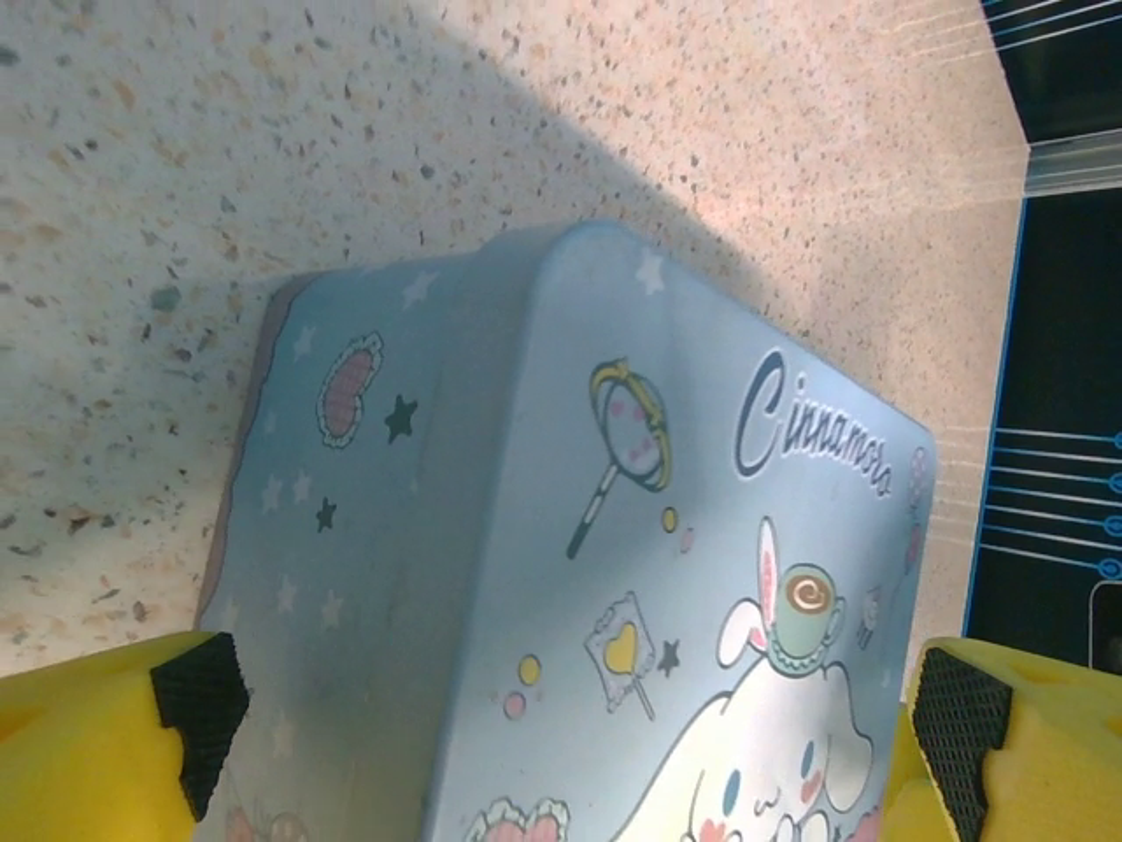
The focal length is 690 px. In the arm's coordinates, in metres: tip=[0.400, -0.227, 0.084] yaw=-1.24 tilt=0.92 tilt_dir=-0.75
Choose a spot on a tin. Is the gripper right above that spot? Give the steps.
Tin: at (579, 527)
Going straight down, the gripper lands at: (570, 670)
Offset right in the picture ≈ -0.004 m
Offset up in the picture ≈ 0.022 m
Picture right, in the arm's axes = (cos(yaw), sin(yaw)) = (cos(-1.24), sin(-1.24)) = (0.325, -0.946)
Picture up, in the arm's axes = (-sin(yaw), cos(yaw)) = (0.946, 0.325)
Move = offset right * picture right + offset up * picture up = -0.004 * (0.325, -0.946) + 0.022 * (0.946, 0.325) = (0.020, 0.011) m
Goal = tip + move = (0.400, -0.227) + (0.020, 0.011) = (0.420, -0.216) m
Length of the move = sqrt(0.020^2 + 0.011^2) = 0.023 m
Lined up (within 0.02 m)? 0.023 >= 0.02, so no
